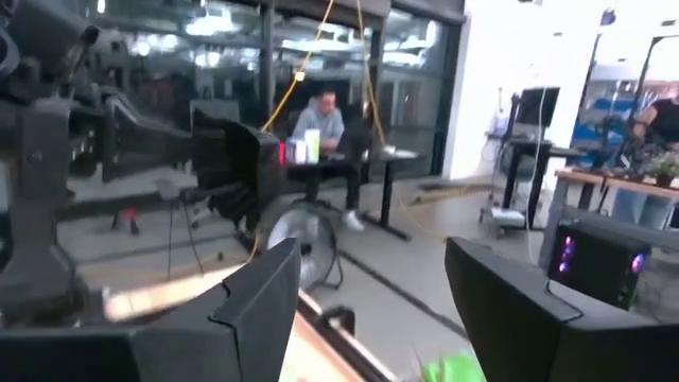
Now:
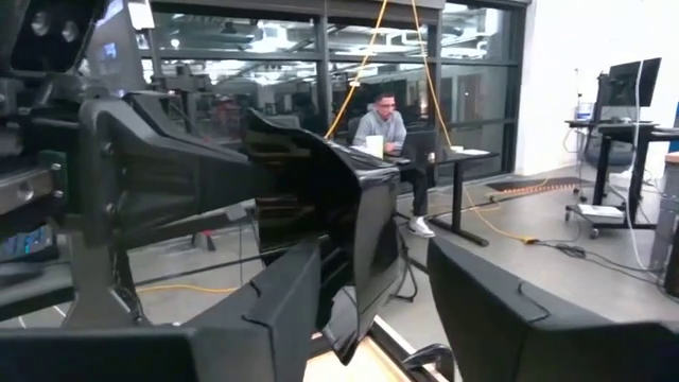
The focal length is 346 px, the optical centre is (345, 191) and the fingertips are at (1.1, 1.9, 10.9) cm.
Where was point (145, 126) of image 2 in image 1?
[130, 113]
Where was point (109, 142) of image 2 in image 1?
[118, 123]
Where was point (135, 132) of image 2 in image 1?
[129, 117]
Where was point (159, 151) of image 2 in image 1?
[141, 129]
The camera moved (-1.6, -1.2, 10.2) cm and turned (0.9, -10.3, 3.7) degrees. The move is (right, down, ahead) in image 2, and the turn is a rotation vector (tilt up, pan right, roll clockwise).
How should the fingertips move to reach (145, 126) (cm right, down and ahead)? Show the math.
Same point in image 1: (130, 113)
Lens distortion: small
Corrected for the turn = (130, 113) rotated by (-0.9, 10.3, -3.7) degrees = (205, 136)
Disparity in x = 205 − 145 = 60 px
Pixels from centre = 205 − 345 = -140 px
Depth = (focal length × move right − pixels from centre × move ahead) ÷ disparity = (346 × (-1.6) − (-140) × 10.2) ÷ 60 = (-553.6 − (-1428)) ÷ 60 = 874.4 ÷ 60 = 14.6 cm
Right of the camera ≈ -8.6 cm
Down from the camera ≈ -2.8 cm
From the fingertips = (right, down, depth) − fingertips = (-8.6, -2.8, 14.6) − (1.1, 1.9, 10.9) = (-9.7, -4.7, 3.7) cm
Would closing now pinch that exact spot? no
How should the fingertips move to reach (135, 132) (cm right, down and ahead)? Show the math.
Same point in image 1: (129, 117)
Lens distortion: small
Corrected for the turn = (129, 117) rotated by (-0.9, 10.3, -3.7) degrees = (204, 140)
Disparity in x = 204 − 135 = 69 px
Pixels from centre = 204 − 345 = -141 px
Depth = (focal length × move right − pixels from centre × move ahead) ÷ disparity = (346 × (-1.6) − (-141) × 10.2) ÷ 69 = (-553.6 − (-1438.2)) ÷ 69 = 884.6 ÷ 69 = 12.8 cm
Right of the camera = (x − centre x) × depth ÷ focal length = (135 − 345) × 12.8 ÷ 346 = -7.8 cm
Down from the camera = (y − centre y) × depth ÷ focal length = (132 − 191) × 12.8 ÷ 346 = -2.2 cm
From the fingertips = (right, down, depth) − fingertips = (-7.8, -2.2, 12.8) − (1.1, 1.9, 10.9) = (-8.9, -4.1, 1.9) cm
Would closing now pinch that exact spot? no
